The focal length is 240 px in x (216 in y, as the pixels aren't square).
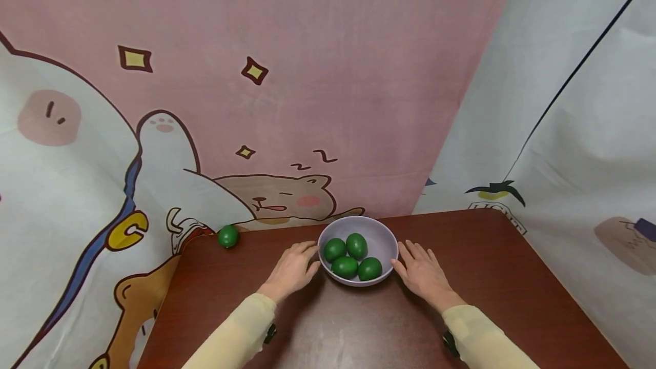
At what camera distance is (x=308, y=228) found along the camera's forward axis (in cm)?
82.0

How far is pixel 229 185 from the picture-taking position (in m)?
0.596

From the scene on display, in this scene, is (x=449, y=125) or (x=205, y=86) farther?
(x=449, y=125)

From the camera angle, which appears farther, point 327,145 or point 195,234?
point 195,234

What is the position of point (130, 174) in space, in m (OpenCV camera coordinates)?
(-0.425, -0.028, 0.538)

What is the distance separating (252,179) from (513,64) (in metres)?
0.548

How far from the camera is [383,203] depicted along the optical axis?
27.42 inches

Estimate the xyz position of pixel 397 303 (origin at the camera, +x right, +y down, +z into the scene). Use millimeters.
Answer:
(185, 315, 584)

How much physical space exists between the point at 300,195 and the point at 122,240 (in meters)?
0.409

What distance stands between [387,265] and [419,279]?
0.132 metres

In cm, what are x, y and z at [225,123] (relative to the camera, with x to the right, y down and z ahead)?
(-17.5, -12.7, 44.2)

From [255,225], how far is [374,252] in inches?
14.83

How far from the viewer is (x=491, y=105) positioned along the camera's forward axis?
447 mm

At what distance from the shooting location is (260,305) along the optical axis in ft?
1.387

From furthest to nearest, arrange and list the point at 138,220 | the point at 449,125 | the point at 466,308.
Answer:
the point at 138,220
the point at 449,125
the point at 466,308

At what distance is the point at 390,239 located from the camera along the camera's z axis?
62.4 cm

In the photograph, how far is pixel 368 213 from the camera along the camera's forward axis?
0.741m

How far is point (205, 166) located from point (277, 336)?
18.43 inches

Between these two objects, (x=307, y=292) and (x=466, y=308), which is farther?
(x=307, y=292)

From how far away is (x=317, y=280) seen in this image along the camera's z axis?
652 millimetres

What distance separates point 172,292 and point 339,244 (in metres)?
0.472

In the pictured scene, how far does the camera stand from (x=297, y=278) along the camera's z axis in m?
0.488

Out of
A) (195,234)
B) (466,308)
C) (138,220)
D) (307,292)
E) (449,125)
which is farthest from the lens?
(195,234)
